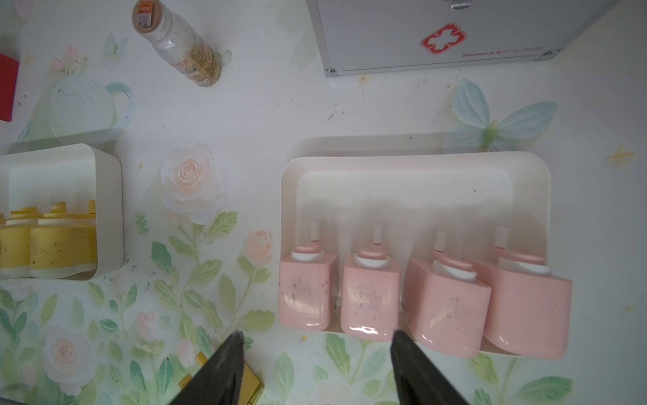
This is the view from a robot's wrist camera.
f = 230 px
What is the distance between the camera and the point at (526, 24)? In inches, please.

8.0 inches

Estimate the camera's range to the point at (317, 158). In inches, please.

10.3 inches

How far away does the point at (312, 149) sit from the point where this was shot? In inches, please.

11.9 inches

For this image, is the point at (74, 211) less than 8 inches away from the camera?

no

